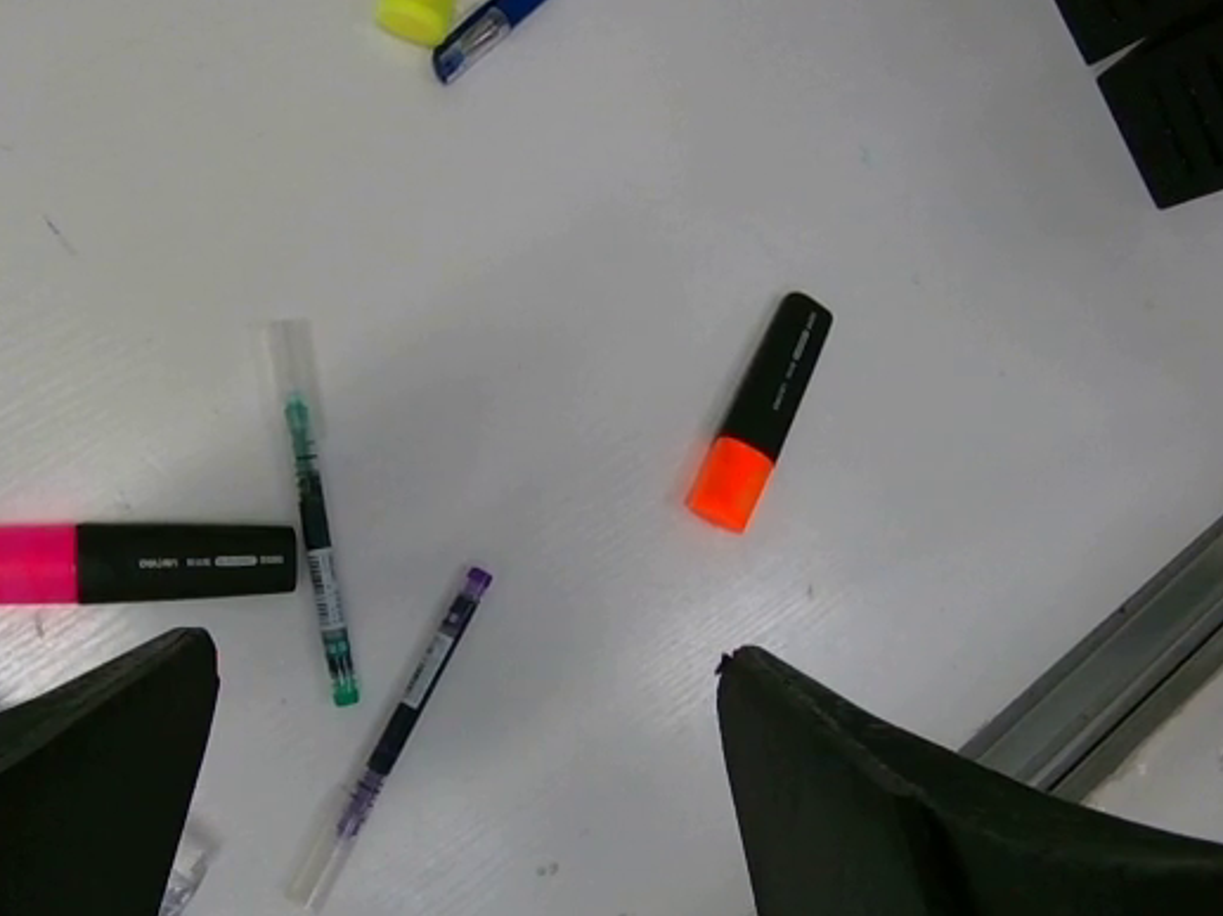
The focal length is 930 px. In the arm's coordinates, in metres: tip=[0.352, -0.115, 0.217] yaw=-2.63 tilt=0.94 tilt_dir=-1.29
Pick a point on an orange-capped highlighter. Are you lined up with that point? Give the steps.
Orange-capped highlighter: pixel (743, 453)
Going straight down, the gripper lands at: (326, 614)
Error right in the image ≈ 0.166 m
Error up in the image ≈ 0.065 m
Image right, in the arm's axes = (cos(yaw), sin(yaw)) = (cos(-2.63), sin(-2.63)) = (-0.872, -0.490)
Image up, in the arm's axes = (-sin(yaw), cos(yaw)) = (0.490, -0.872)
Move = error right · image right + error up · image up = 0.166 · (-0.872, -0.490) + 0.065 · (0.490, -0.872) = (-0.113, -0.138) m
New position = tip + move = (0.352, -0.115) + (-0.113, -0.138) = (0.239, -0.253) m
Length of the move = √((-0.113)² + (-0.138)²) = 0.178 m
Lined up (within 0.02 m)? 0.178 ≥ 0.02, so no
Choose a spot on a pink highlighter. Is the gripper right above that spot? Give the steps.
Pink highlighter: pixel (69, 564)
Going straight down, the gripper lands at: (326, 614)
Error right in the image ≈ -0.086 m
Error up in the image ≈ 0.017 m
Image right, in the arm's axes = (cos(yaw), sin(yaw)) = (cos(-2.63), sin(-2.63)) = (-0.872, -0.490)
Image up, in the arm's axes = (-sin(yaw), cos(yaw)) = (0.490, -0.872)
Move = error right · image right + error up · image up = -0.086 · (-0.872, -0.490) + 0.017 · (0.490, -0.872) = (0.083, 0.027) m
New position = tip + move = (0.352, -0.115) + (0.083, 0.027) = (0.435, -0.088) m
Length of the move = √(0.083² + 0.027²) = 0.087 m
Lined up (within 0.02 m)? 0.087 ≥ 0.02, so no
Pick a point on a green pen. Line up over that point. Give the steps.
Green pen: pixel (287, 344)
Going straight down, the gripper lands at: (326, 614)
Error right in the image ≈ -0.015 m
Error up in the image ≈ 0.098 m
Image right, in the arm's axes = (cos(yaw), sin(yaw)) = (cos(-2.63), sin(-2.63)) = (-0.872, -0.490)
Image up, in the arm's axes = (-sin(yaw), cos(yaw)) = (0.490, -0.872)
Move = error right · image right + error up · image up = -0.015 · (-0.872, -0.490) + 0.098 · (0.490, -0.872) = (0.061, -0.078) m
New position = tip + move = (0.352, -0.115) + (0.061, -0.078) = (0.413, -0.193) m
Length of the move = √(0.061² + (-0.078)²) = 0.099 m
Lined up before moving (within 0.02 m)? 0.099 ≥ 0.02, so no
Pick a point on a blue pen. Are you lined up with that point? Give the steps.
Blue pen: pixel (486, 27)
Going straight down, the gripper lands at: (326, 614)
Error right in the image ≈ 0.057 m
Error up in the image ≈ 0.224 m
Image right, in the arm's axes = (cos(yaw), sin(yaw)) = (cos(-2.63), sin(-2.63)) = (-0.872, -0.490)
Image up, in the arm's axes = (-sin(yaw), cos(yaw)) = (0.490, -0.872)
Move = error right · image right + error up · image up = 0.057 · (-0.872, -0.490) + 0.224 · (0.490, -0.872) = (0.060, -0.223) m
New position = tip + move = (0.352, -0.115) + (0.060, -0.223) = (0.412, -0.338) m
Length of the move = √(0.060² + (-0.223)²) = 0.231 m
Lined up (within 0.02 m)? 0.231 ≥ 0.02, so no
